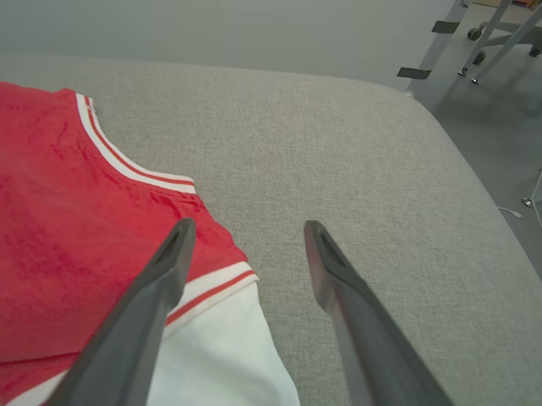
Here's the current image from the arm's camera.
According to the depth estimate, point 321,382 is 6.3 in from the camera.
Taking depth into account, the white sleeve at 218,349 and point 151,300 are 3.5 in apart.
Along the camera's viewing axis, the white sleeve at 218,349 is 5.6 in out.
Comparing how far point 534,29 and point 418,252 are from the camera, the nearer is point 418,252.
